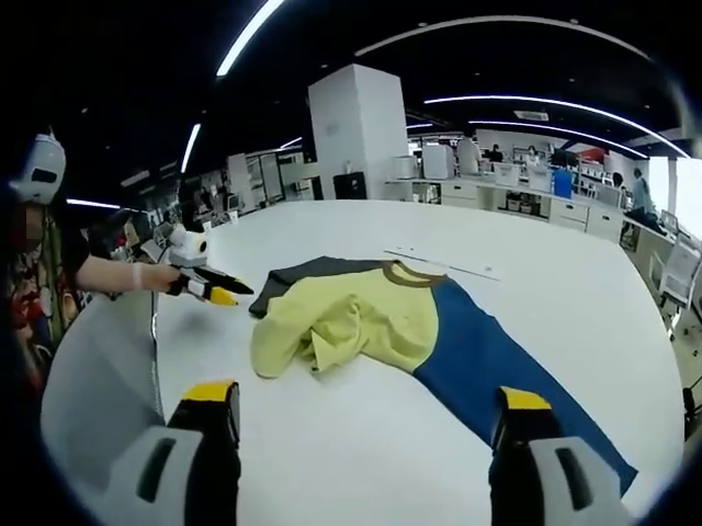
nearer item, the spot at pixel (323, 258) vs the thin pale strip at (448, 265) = thin pale strip at (448, 265)
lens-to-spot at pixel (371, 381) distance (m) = 0.247
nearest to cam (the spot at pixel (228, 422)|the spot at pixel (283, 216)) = spot at pixel (228, 422)
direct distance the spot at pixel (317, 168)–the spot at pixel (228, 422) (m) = 3.674
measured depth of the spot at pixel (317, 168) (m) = 3.214
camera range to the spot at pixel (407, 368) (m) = 0.252
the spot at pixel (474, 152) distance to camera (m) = 3.490
